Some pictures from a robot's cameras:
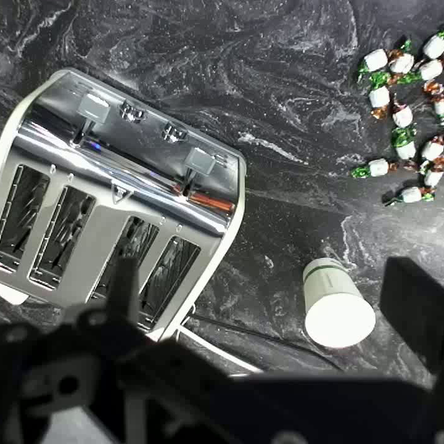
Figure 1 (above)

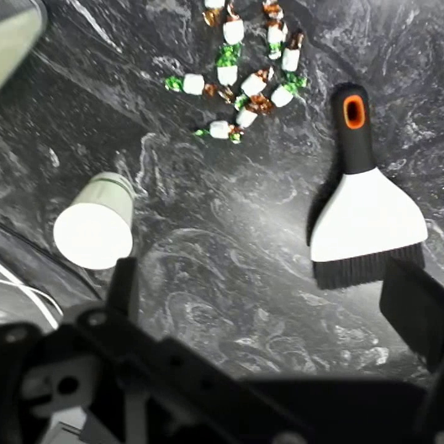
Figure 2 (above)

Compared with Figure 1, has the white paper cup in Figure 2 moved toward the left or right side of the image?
left
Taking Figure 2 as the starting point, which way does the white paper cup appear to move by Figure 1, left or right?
right
